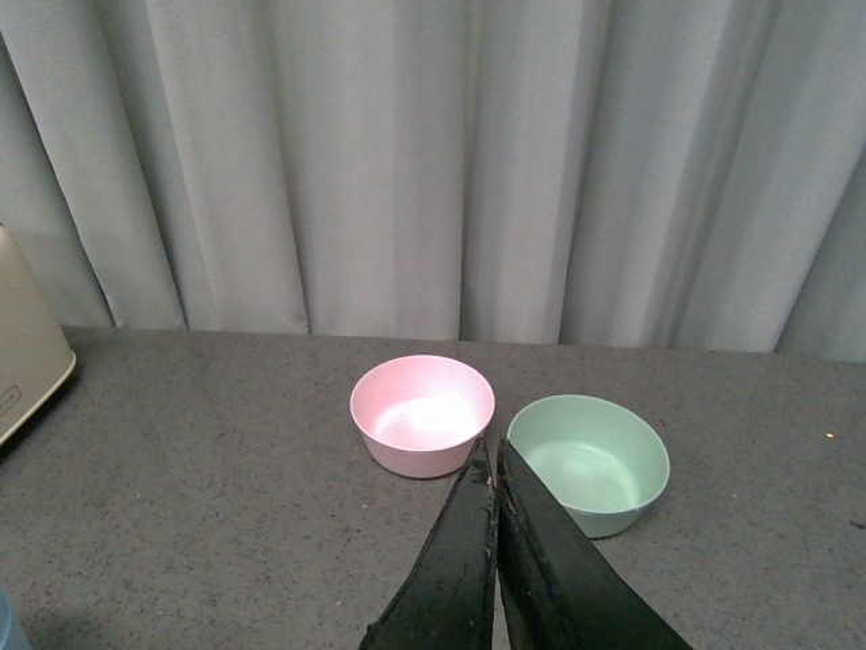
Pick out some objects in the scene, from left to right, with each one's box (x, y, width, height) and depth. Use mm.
gray curtain: [0, 0, 866, 360], 518 mm
pink bowl: [350, 355, 145, 123], 500 mm
green bowl: [507, 395, 163, 144], 446 mm

